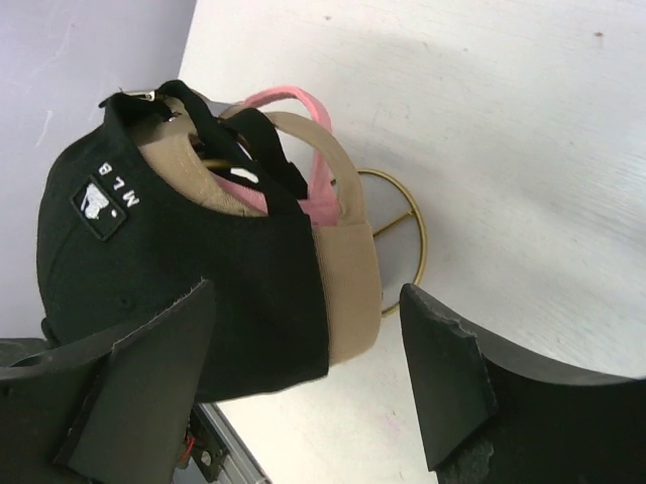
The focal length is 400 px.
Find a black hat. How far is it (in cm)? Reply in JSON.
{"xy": [126, 244], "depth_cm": 18.2}
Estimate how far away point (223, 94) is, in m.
0.52
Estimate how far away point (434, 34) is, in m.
0.33
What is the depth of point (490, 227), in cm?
30.3
